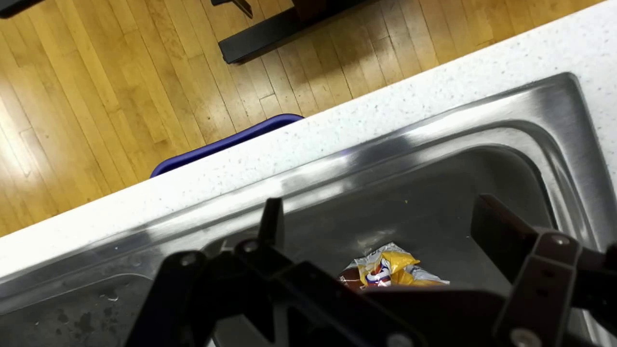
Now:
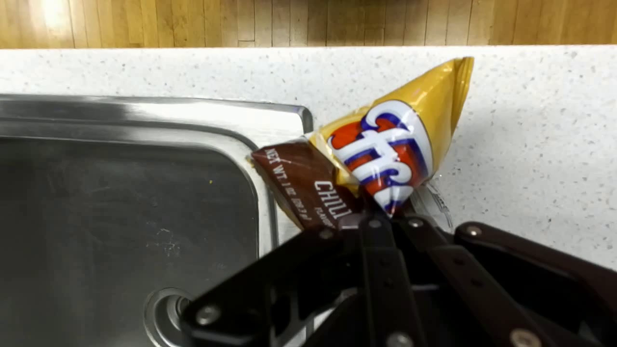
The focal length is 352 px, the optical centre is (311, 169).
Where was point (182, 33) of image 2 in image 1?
[204, 114]
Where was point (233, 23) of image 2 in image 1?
[249, 86]
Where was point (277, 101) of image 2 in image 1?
[538, 78]
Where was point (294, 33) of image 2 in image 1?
[309, 72]
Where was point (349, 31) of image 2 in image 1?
[358, 50]
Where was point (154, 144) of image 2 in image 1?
[419, 167]
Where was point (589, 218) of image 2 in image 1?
out of view
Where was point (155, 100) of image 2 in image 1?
[419, 124]
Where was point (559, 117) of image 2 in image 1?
out of view
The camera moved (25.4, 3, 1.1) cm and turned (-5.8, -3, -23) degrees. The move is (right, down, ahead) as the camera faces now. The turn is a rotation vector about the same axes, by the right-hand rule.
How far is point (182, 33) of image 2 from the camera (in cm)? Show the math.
Match in image 1: (204, 114)
Lens distortion: small
With the camera's turn undone = (204, 114) rotated by (5.8, 3, 23) degrees = (258, 44)
Disparity in x = 258 - 182 = 76 px
Pixels from centre = 258 - 311 = -53 px
Depth = (focal length · move right - pixels from centre · move ahead) / disparity = (352 · 25.4 - (-53) · 1.1) / 76 = (8940.8 - (-58.3)) / 76 = 8999.1 / 76 = 118.4 cm
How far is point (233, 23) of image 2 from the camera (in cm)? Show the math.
Match in image 1: (249, 86)
Lens distortion: small
With the camera's turn undone = (249, 86) rotated by (5.8, 3, 23) degrees = (311, 34)
Disparity in x = 311 - 233 = 78 px
Pixels from centre = 311 - 311 = 0 px
Depth = (focal length · move right - pixels from centre · move ahead) / disparity = (352 · 25.4 - 0 · 1.1) / 78 = (8940.8 - 0) / 78 = 8940.8 / 78 = 114.6 cm
